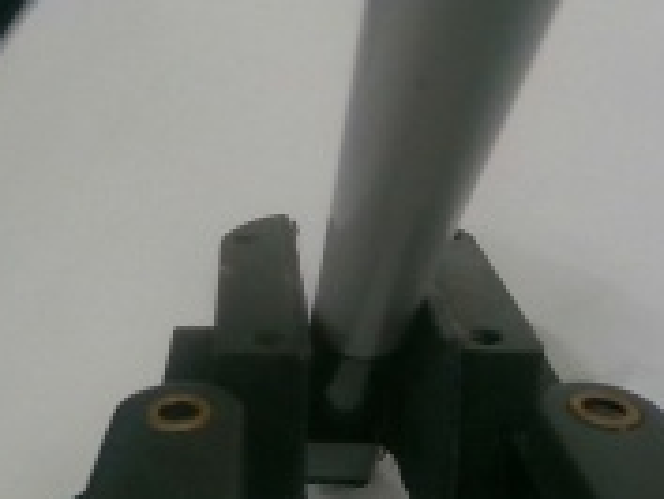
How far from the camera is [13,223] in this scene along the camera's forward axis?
19.1 cm

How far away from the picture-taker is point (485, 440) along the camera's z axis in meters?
0.078

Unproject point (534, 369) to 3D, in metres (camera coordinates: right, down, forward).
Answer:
(0.019, 0.011, 0.077)

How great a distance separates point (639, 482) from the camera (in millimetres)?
64

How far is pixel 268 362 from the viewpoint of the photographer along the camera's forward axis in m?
0.077

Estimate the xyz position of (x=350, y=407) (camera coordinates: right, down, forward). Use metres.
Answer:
(0.002, 0.018, 0.095)

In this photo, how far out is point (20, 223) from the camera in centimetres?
19.0

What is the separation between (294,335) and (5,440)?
0.108 m

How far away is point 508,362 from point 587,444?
0.036 feet

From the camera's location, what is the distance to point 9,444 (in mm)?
162

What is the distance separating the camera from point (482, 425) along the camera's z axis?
3.04 inches

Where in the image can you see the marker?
(452, 31)

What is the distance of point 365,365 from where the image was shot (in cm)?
9.2
